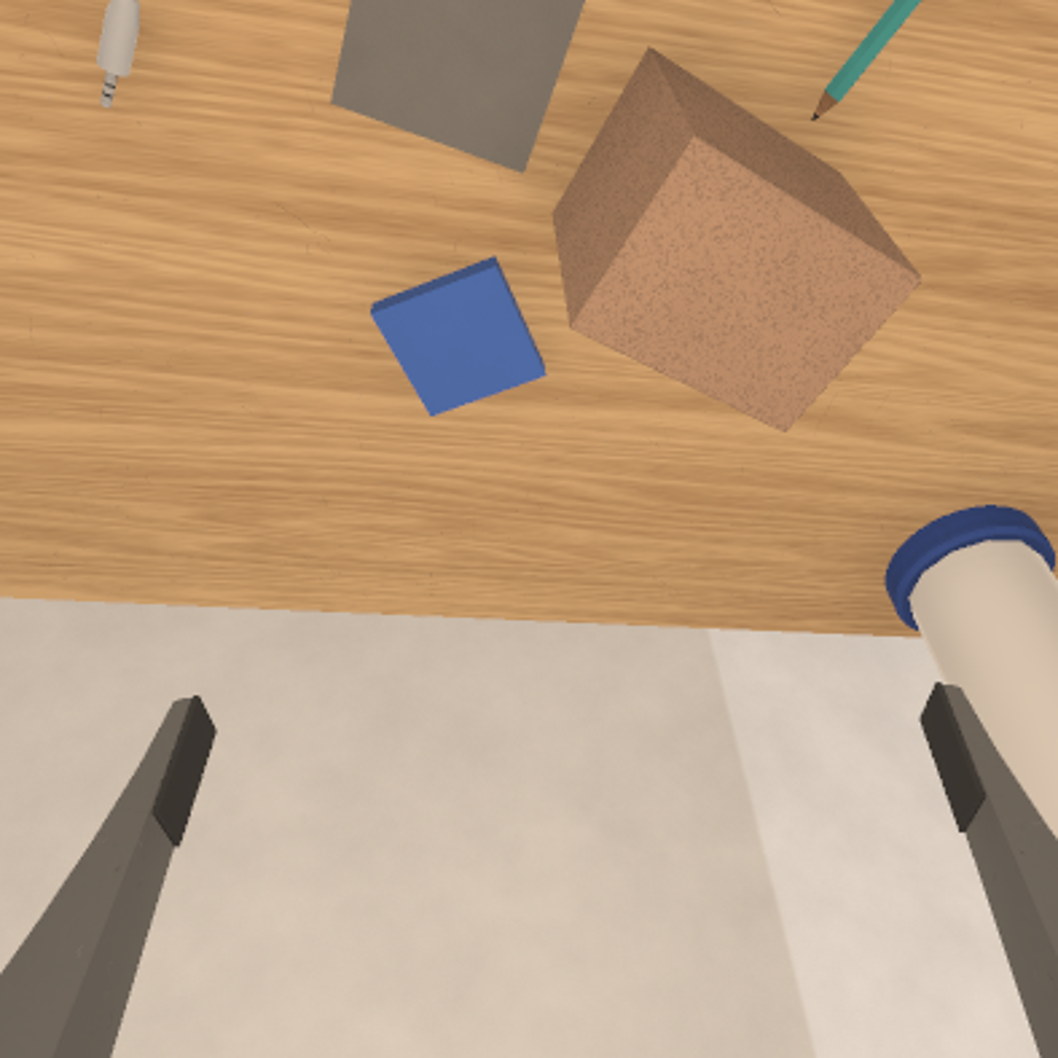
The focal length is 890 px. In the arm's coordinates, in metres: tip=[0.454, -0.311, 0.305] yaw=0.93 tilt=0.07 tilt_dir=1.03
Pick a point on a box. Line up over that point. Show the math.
Box: at (720, 248)
Spot straight below the gripper: (510, 92)
Offset right in the image ≈ 0.061 m
Offset up in the image ≈ -0.020 m
Image right, in the arm's axes = (cos(yaw), sin(yaw)) = (cos(0.93), sin(0.93)) = (0.598, 0.802)
Image up, in the arm's axes = (-sin(yaw), cos(yaw)) = (-0.802, 0.598)
Move = offset right × image right + offset up × image up = 0.061 × (0.598, 0.802) + (-0.020) × (-0.802, 0.598) = (0.053, 0.037) m
Goal = tip + move = (0.454, -0.311) + (0.053, 0.037) = (0.507, -0.274) m
Length of the move = √(0.053² + 0.037²) = 0.065 m
Lined up already (within 0.02 m)? 0.065 ≥ 0.02, so no
